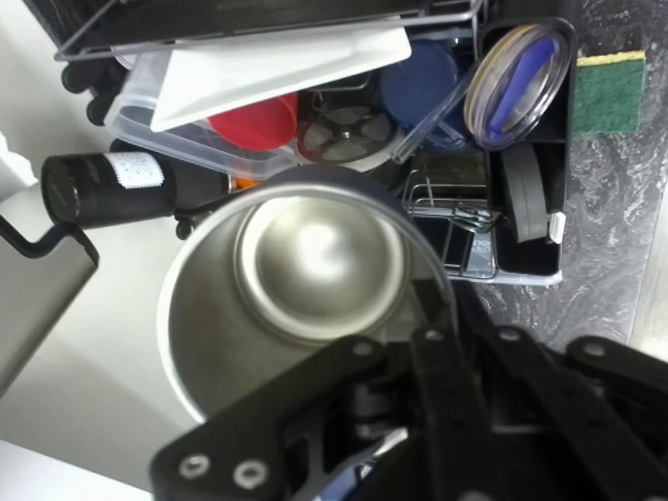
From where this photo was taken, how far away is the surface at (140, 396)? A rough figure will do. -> From the lens, the surface at (140, 396) is about 72 centimetres away.
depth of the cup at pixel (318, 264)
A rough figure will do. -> Measured from the camera, the cup at pixel (318, 264) is 22 centimetres away.
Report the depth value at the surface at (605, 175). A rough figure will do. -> From where the picture was taken, the surface at (605, 175) is about 58 centimetres away.
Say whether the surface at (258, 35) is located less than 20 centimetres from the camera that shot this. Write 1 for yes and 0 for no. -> 0
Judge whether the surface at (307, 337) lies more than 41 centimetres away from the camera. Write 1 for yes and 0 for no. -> 0
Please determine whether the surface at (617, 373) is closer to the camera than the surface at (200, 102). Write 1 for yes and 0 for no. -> 1
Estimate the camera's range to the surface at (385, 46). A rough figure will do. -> The camera is separated from the surface at (385, 46) by 34 centimetres.
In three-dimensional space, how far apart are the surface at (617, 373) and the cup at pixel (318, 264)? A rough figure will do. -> The surface at (617, 373) and the cup at pixel (318, 264) sit about 13 centimetres from each other.
